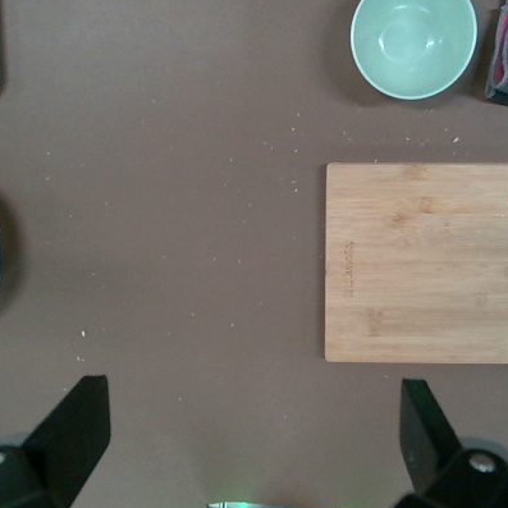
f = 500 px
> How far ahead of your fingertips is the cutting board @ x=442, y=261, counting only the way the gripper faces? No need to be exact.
39 cm
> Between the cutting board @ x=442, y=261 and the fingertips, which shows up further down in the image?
the fingertips
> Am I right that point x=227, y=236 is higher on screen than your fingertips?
yes
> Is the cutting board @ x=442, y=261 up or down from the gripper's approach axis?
down
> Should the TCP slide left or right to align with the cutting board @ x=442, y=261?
right
